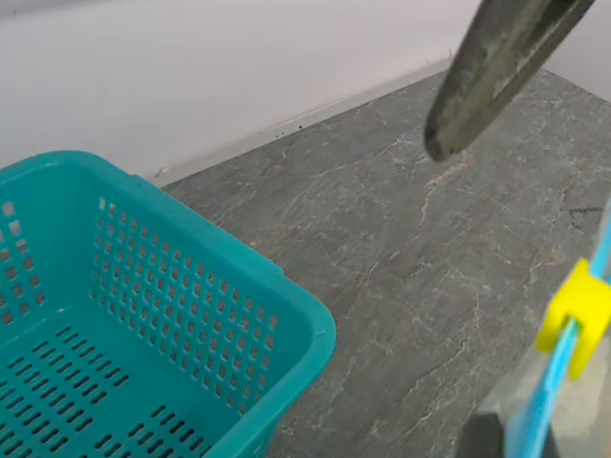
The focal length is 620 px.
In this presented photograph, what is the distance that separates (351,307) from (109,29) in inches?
11.88

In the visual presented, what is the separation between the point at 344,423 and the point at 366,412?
16 millimetres

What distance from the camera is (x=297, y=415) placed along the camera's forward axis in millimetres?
471

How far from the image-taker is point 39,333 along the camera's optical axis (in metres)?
0.525

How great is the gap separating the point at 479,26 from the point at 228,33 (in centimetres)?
59.1

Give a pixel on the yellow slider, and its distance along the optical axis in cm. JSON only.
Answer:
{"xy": [580, 317], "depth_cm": 9.0}

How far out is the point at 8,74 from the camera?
559 mm

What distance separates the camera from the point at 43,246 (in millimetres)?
513

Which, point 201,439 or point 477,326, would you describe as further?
point 477,326

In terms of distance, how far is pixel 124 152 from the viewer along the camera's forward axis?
654 millimetres

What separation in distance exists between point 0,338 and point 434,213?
1.112 feet

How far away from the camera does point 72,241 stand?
519 millimetres

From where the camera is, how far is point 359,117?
0.734 meters

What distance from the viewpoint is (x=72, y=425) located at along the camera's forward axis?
18.72 inches

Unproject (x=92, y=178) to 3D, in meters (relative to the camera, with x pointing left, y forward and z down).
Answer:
(0.136, 0.491, -0.037)

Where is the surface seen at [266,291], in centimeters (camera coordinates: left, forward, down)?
(1.8, 40.8, 3.2)
